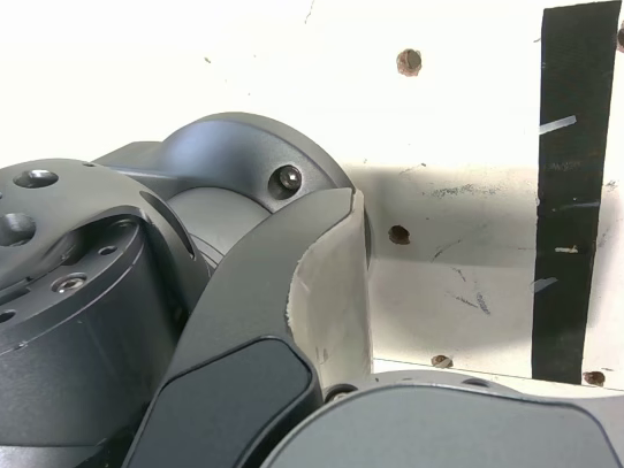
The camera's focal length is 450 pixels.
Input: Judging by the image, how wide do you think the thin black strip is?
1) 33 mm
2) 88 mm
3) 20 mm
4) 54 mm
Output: 3)
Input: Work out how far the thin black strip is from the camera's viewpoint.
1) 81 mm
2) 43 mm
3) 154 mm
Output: 3)
